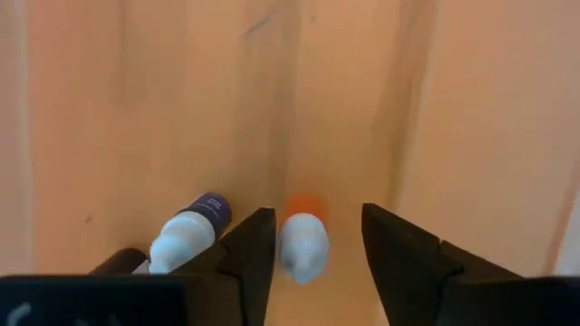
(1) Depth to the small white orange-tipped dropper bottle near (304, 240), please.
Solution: About 9.3 cm.
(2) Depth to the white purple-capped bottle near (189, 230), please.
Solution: About 9.4 cm.
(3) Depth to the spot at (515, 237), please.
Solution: About 12.2 cm.
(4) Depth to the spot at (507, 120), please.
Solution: About 11.6 cm.
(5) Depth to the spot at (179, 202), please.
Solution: About 12.4 cm.
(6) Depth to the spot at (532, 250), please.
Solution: About 12.2 cm.
